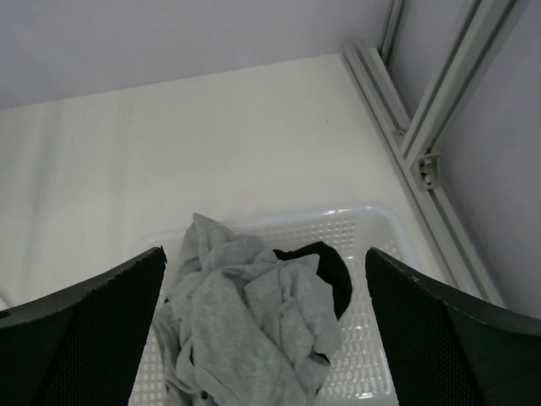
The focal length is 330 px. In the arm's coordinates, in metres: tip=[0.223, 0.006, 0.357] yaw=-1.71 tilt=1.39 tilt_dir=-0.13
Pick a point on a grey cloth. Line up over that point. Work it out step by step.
Grey cloth: pixel (245, 326)
Spot straight below the gripper: (281, 331)
Gap right in the picture ≈ -0.034 m
Gap up in the picture ≈ 0.001 m
Picture right, in the arm's axes = (cos(yaw), sin(yaw)) = (cos(-1.71), sin(-1.71)) = (-0.139, -0.990)
Picture up, in the arm's axes = (-sin(yaw), cos(yaw)) = (0.990, -0.139)
Move = gap right · picture right + gap up · picture up = -0.034 · (-0.139, -0.990) + 0.001 · (0.990, -0.139) = (0.006, 0.034) m
Target = tip + move = (0.223, 0.006) + (0.006, 0.034) = (0.229, 0.040) m
Distance to move = √(0.006² + 0.034²) = 0.035 m
Lined up before moving (within 0.02 m)? 0.035 ≥ 0.02, so no
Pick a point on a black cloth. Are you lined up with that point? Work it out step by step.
Black cloth: pixel (333, 272)
Spot straight below the gripper: (281, 331)
Gap right in the picture ≈ 0.068 m
Gap up in the picture ≈ 0.083 m
Picture right, in the arm's axes = (cos(yaw), sin(yaw)) = (cos(-1.71), sin(-1.71)) = (-0.139, -0.990)
Picture up, in the arm's axes = (-sin(yaw), cos(yaw)) = (0.990, -0.139)
Move = gap right · picture right + gap up · picture up = 0.068 · (-0.139, -0.990) + 0.083 · (0.990, -0.139) = (0.073, -0.079) m
Target = tip + move = (0.223, 0.006) + (0.073, -0.079) = (0.296, -0.073) m
Distance to move = √(0.073² + (-0.079)²) = 0.108 m
Lined up (within 0.02 m)? 0.108 ≥ 0.02, so no
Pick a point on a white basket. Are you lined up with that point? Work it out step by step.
White basket: pixel (353, 228)
Spot straight below the gripper: (281, 331)
Gap right in the picture ≈ 0.098 m
Gap up in the picture ≈ 0.138 m
Picture right, in the arm's axes = (cos(yaw), sin(yaw)) = (cos(-1.71), sin(-1.71)) = (-0.139, -0.990)
Picture up, in the arm's axes = (-sin(yaw), cos(yaw)) = (0.990, -0.139)
Move = gap right · picture right + gap up · picture up = 0.098 · (-0.139, -0.990) + 0.138 · (0.990, -0.139) = (0.123, -0.116) m
Target = tip + move = (0.223, 0.006) + (0.123, -0.116) = (0.346, -0.110) m
Distance to move = √(0.123² + (-0.116)²) = 0.169 m
Lined up (within 0.02 m)? 0.169 ≥ 0.02, so no
